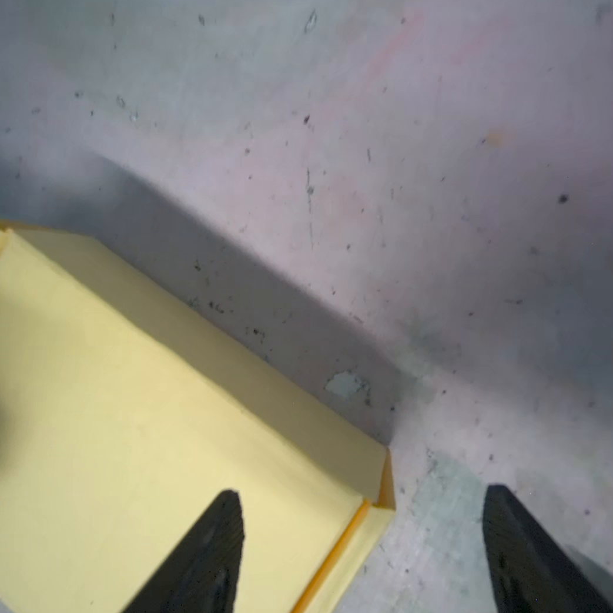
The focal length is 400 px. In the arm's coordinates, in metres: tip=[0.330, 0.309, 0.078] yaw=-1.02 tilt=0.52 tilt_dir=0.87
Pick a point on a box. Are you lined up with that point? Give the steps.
Box: pixel (87, 414)
Going straight down, the gripper lands at: (382, 421)
Offset right in the image ≈ -0.091 m
Offset up in the image ≈ 0.012 m
Image right, in the arm's axes = (cos(yaw), sin(yaw)) = (cos(-1.02), sin(-1.02)) = (0.523, -0.852)
Image up, in the arm's axes = (-sin(yaw), cos(yaw)) = (0.852, 0.523)
Move = offset right × image right + offset up × image up = -0.091 × (0.523, -0.852) + 0.012 × (0.852, 0.523) = (-0.037, 0.084) m
Goal = tip + move = (0.330, 0.309) + (-0.037, 0.084) = (0.293, 0.393) m
Length of the move = √((-0.037)² + 0.084²) = 0.092 m
Lined up (within 0.02 m)? 0.092 ≥ 0.02, so no
